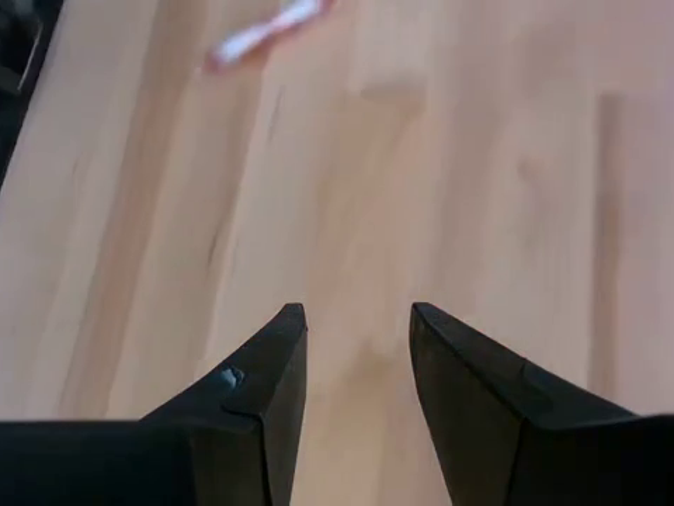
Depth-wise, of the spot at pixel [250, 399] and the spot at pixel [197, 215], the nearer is the spot at pixel [250, 399].
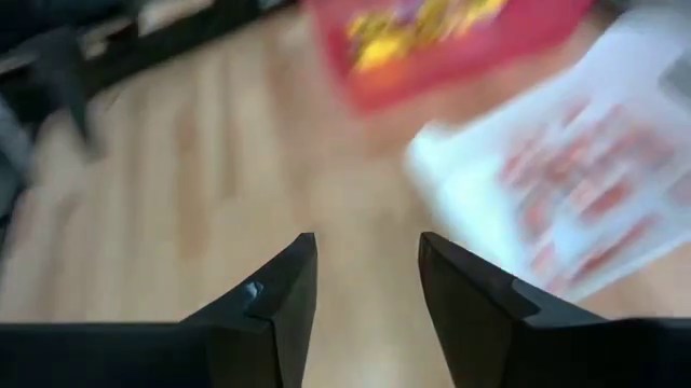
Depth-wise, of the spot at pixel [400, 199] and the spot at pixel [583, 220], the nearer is the spot at pixel [583, 220].
